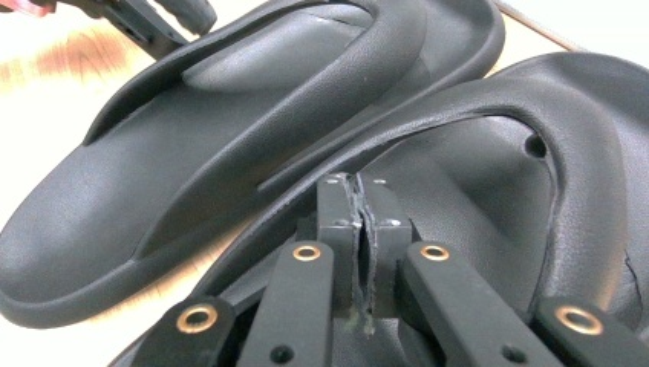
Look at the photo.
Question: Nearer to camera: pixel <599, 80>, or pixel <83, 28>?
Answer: Pixel <599, 80>.

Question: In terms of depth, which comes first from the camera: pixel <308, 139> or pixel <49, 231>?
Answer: Pixel <308, 139>.

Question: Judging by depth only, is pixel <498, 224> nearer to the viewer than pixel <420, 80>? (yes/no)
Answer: Yes.

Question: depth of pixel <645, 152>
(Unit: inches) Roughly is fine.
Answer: ~6 inches.

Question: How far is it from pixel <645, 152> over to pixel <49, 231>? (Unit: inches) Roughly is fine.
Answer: ~11 inches.

